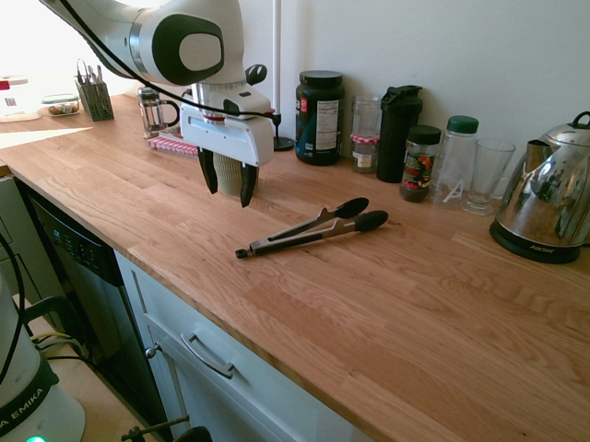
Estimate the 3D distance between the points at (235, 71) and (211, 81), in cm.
4.1
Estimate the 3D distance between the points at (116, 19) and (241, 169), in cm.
27.3
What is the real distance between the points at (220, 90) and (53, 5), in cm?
22.1
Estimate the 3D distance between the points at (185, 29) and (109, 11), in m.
0.13
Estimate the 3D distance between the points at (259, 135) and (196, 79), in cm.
12.2
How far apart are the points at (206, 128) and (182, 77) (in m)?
0.15
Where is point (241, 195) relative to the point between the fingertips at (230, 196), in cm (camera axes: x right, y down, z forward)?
2.7, 0.1, -4.0
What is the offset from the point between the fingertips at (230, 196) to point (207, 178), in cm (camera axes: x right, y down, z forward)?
-4.3, -3.5, 0.0
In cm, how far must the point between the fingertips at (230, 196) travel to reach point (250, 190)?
6.0
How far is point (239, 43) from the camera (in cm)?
54.5
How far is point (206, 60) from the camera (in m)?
0.49
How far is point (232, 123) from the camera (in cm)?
57.9
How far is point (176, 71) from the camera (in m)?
0.47
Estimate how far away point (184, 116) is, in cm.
65.4
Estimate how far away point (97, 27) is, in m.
0.49
